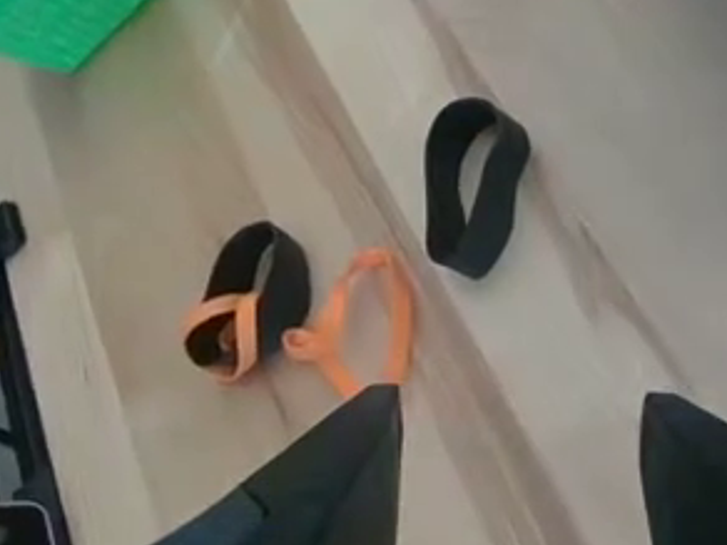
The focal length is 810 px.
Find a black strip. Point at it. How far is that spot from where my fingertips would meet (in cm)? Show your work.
Where the fingertips would meet: pixel (529, 420), depth ≈ 10.9 cm
Black strip: pixel (461, 242), depth ≈ 24.0 cm
Ahead = object depth − fingertip depth = 24.0 − 10.9 = 13.1 cm
Right of the fingertips ≈ -0.7 cm
Down from the fingertips ≈ -3.0 cm
Distance = √(ahead² + right² + down²) = √(13.1² + (-0.7)² + (-3.0)²) = 13.5 cm
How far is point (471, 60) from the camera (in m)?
0.274
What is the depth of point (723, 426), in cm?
9.2
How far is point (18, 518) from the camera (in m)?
0.300
